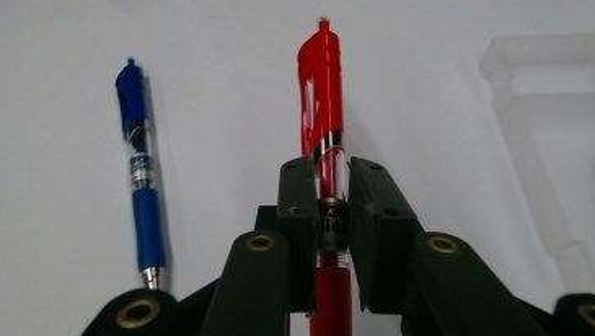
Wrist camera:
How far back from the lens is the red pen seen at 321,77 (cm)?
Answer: 10.1 centimeters
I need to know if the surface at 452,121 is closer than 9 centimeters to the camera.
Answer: no
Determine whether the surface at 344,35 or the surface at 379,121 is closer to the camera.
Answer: the surface at 379,121
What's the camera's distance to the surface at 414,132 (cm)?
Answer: 19.0 centimeters
